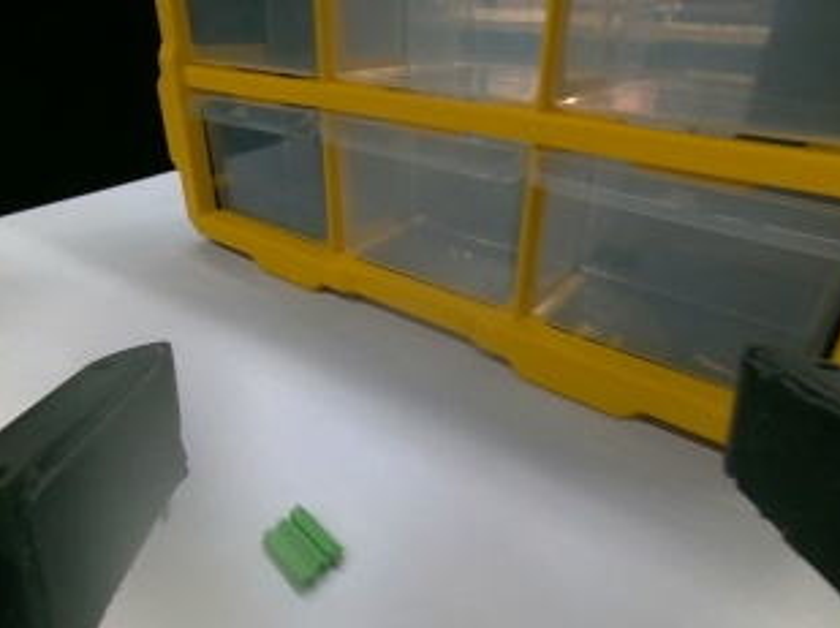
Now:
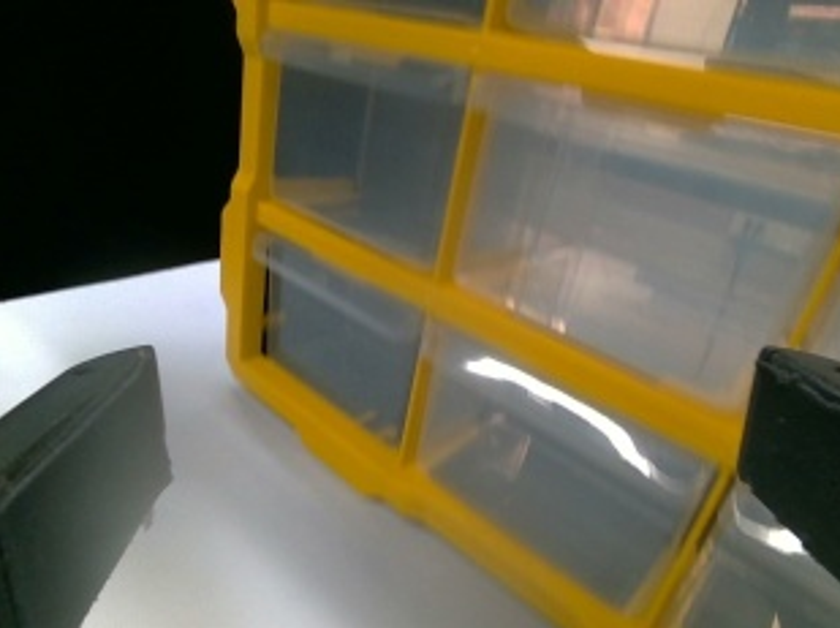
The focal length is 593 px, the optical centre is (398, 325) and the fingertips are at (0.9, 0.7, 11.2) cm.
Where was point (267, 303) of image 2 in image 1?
[213, 165]
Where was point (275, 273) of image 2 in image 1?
[209, 124]
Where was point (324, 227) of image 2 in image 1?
[236, 69]
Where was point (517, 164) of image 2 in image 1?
out of view
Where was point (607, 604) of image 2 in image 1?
[494, 303]
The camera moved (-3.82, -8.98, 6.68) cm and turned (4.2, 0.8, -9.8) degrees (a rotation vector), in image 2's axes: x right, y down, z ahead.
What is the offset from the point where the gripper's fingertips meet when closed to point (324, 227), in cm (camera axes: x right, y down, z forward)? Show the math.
Match in image 1: (236, 69)
Lens distortion: small
Corrected for the turn = (236, 69) rotated by (-4.2, -0.8, 9.8) degrees = (273, 95)
Shift in y = 95 - 227 = -132 px
Pixels from centre = 95 - 325 = -230 px
Depth = (focal length × move down - pixels from centre × move ahead) / shift = (593 × (-8.98) - (-230) × 6.68) / (-132) = (-5325.14 - (-1536.4)) / (-132) = -3788.74 / (-132) = 28.7 cm
Right of the camera = (x - centre x) × depth / focal length = (324 - 398) × 28.7 / 593 = -3.6 cm
Down from the camera = (y - centre y) × depth / focal length = (227 - 325) × 28.7 / 593 = -4.7 cm
Offset = (right, down, depth) - fingertips = (-3.6, -4.7, 28.7) - (0.9, 0.7, 11.2) = (-4.5, -5.4, 17.5) cm
Would closing now pinch that exact spot? no
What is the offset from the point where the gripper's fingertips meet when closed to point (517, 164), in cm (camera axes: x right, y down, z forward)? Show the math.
Match in image 1: out of view, so can't triangulate
Estimated depth ≈ 21.1 cm
Right of the camera = (x - centre x) × depth / focal length = (517 - 398) × 21.1 / 593 = 4.2 cm
Down from the camera = (y - centre y) × depth / focal length = (164 - 325) × 21.1 / 593 = -5.7 cm
Offset = (right, down, depth) - fingertips = (4.2, -5.7, 21.1) - (0.9, 0.7, 11.2) = (3.3, -6.4, 9.9) cm
Would closing now pinch that exact spot? no
